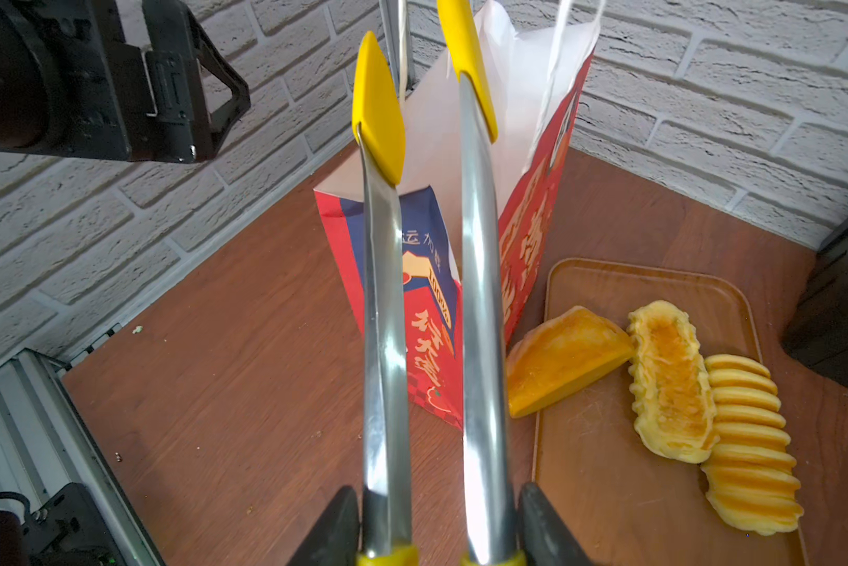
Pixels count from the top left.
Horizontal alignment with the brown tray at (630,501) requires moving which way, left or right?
right
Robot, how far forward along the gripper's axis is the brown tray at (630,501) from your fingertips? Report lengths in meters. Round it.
0.16 m
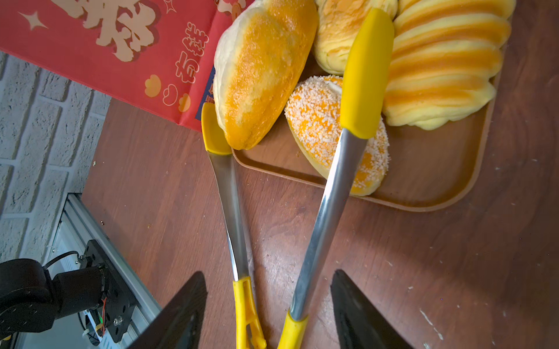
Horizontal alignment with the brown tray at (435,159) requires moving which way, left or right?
right
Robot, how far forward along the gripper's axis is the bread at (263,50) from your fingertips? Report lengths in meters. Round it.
0.11 m
